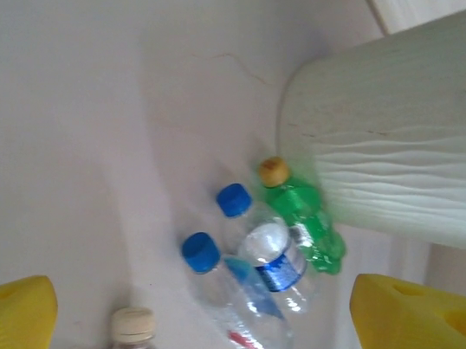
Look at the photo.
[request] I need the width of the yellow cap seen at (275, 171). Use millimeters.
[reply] Approximately 30 millimeters.
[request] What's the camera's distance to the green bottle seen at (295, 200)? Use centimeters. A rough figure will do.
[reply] Estimated at 35 centimeters.
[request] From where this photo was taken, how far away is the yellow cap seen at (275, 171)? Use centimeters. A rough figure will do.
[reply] That's 34 centimeters.
